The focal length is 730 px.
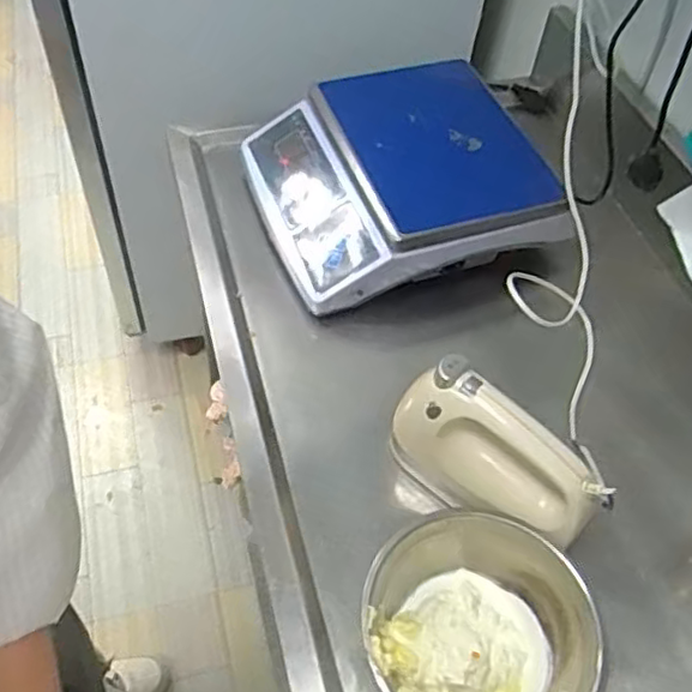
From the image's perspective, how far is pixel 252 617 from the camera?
4.482 feet

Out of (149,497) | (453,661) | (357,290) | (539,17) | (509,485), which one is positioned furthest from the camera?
(149,497)

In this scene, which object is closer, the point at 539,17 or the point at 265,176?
the point at 265,176

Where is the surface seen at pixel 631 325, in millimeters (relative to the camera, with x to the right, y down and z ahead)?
(339, -26, 901)

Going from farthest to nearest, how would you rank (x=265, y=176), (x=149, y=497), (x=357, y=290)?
(x=149, y=497), (x=265, y=176), (x=357, y=290)

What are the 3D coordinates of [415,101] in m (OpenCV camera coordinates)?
(0.085, -0.305, 0.904)

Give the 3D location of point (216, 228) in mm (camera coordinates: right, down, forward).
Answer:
(-165, -149, 913)

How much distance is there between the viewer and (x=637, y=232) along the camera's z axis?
0.954 meters

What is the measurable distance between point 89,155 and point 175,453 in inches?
25.86

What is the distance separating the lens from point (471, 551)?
2.231 ft

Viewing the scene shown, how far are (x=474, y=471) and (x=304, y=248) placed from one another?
323 millimetres

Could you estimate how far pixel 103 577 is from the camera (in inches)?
54.14

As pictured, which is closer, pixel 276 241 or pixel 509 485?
pixel 509 485

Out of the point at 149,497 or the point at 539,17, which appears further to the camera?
the point at 149,497

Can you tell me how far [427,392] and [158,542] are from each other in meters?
0.953

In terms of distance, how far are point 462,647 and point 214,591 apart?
86.7cm

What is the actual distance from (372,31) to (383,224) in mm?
683

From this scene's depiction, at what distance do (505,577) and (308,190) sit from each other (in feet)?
1.611

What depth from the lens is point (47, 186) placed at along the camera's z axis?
1.951 meters

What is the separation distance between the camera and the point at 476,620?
25.31 inches

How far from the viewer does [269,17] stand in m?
1.364

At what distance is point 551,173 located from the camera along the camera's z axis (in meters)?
0.859

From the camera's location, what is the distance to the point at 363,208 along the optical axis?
841mm
